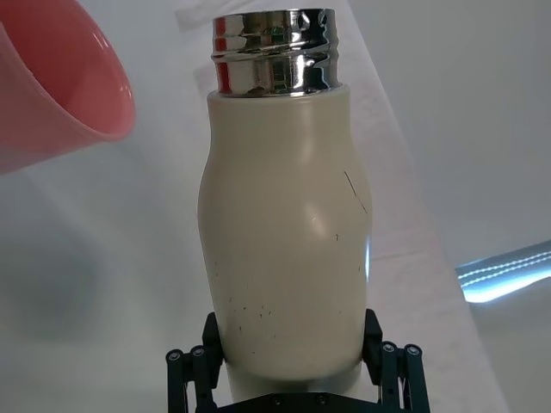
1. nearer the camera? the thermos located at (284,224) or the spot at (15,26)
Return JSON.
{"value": "thermos located at (284,224)"}
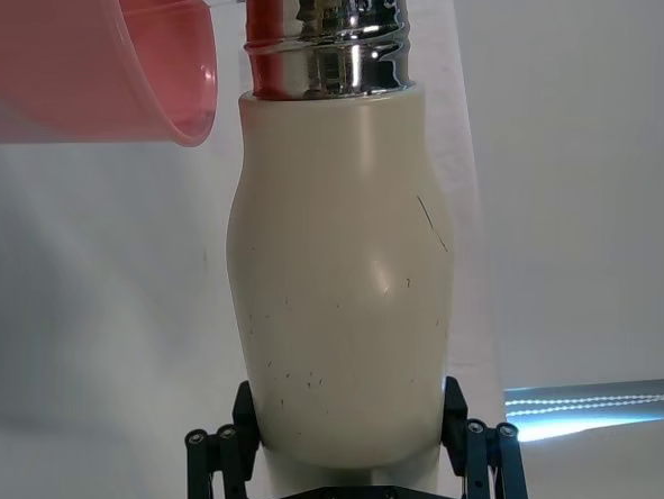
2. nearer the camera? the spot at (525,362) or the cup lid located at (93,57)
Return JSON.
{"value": "cup lid located at (93,57)"}
